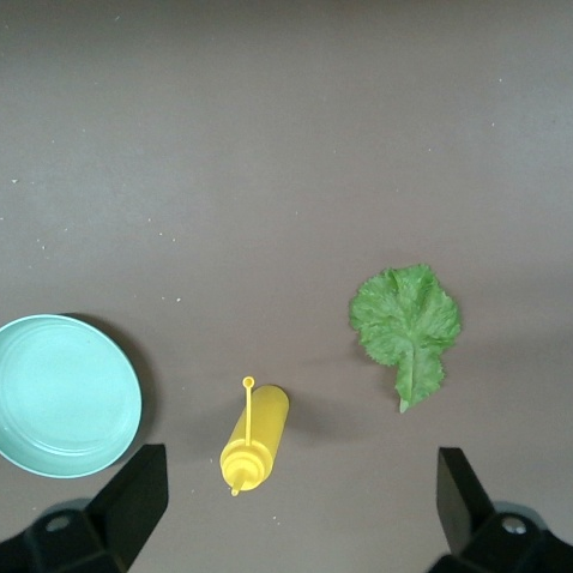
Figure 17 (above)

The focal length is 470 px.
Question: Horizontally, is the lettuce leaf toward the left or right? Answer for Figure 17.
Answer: Right

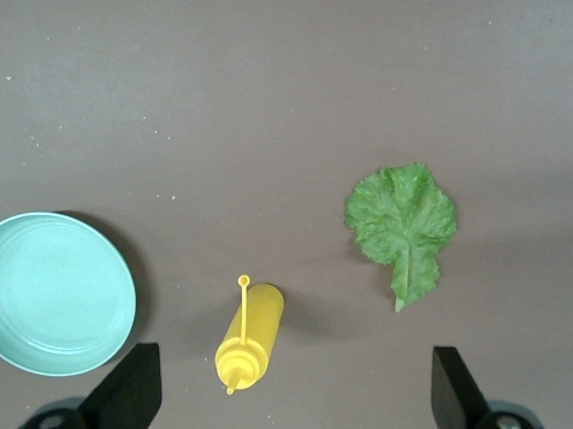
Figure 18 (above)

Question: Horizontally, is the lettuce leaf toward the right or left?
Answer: Right

